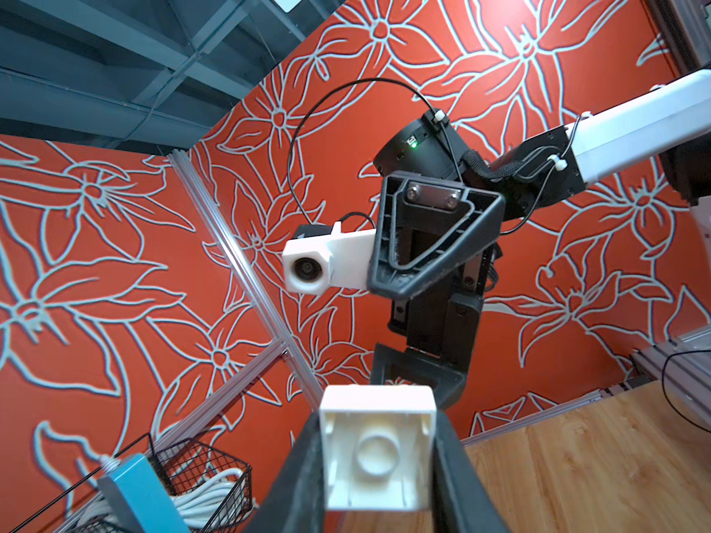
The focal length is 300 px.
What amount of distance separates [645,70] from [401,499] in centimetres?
74.8

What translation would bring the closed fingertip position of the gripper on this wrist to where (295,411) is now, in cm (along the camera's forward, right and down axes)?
(69.4, -15.8, 30.0)

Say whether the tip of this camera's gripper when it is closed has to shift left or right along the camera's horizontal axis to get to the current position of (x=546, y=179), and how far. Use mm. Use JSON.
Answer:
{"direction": "right", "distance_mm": 160}

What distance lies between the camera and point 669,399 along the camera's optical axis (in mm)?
468

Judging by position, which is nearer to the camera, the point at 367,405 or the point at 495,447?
the point at 367,405

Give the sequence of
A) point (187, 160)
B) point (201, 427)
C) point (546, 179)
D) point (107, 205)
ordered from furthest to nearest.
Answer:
point (187, 160) → point (107, 205) → point (201, 427) → point (546, 179)

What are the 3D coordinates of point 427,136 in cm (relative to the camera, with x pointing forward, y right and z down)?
(25.6, 6.4, -10.7)

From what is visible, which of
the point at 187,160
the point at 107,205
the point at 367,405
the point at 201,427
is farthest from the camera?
the point at 187,160

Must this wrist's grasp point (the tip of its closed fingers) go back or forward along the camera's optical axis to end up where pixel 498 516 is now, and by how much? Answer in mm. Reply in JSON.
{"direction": "back", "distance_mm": 38}

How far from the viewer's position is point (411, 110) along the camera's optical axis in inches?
24.40

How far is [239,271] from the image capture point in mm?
815

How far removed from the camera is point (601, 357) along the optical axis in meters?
0.61

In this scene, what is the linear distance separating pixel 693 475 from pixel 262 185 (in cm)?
91.0

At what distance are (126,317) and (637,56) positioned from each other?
3.251 feet

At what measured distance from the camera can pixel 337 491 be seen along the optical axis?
0.274 feet

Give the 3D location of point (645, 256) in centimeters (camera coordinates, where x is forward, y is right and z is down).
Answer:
(54.4, 57.0, -1.8)

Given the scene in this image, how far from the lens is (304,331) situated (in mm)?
834

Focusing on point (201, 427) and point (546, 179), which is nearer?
point (546, 179)

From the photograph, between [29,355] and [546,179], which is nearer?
[546,179]

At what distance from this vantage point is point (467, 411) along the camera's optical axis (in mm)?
730

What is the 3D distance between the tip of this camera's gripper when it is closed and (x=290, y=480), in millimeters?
35

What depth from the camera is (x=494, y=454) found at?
0.60 meters

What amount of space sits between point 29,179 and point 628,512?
39.68 inches

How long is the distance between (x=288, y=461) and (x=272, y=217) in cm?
74.8

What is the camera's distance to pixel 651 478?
1.313 feet

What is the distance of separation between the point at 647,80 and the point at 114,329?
100.1 centimetres

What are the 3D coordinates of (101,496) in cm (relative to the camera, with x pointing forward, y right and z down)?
(40.6, -31.5, 26.9)
